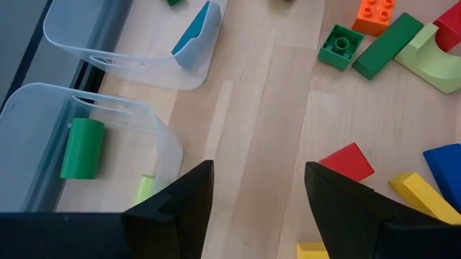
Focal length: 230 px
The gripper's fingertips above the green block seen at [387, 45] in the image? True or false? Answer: false
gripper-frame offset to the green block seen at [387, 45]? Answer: right 0.145 meters, up 0.058 meters, forward 0.152 meters
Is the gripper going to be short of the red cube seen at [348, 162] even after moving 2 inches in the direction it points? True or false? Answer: true
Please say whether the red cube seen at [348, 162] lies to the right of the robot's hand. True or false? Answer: true
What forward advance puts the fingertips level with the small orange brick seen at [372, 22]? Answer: 0.163 meters
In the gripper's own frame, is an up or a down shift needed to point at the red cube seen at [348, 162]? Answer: down
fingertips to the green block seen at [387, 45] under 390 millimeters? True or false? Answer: true
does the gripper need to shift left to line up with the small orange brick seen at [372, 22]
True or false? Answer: false
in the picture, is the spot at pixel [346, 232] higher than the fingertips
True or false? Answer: false
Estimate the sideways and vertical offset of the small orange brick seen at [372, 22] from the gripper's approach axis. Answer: right 0.132 meters, up 0.080 meters
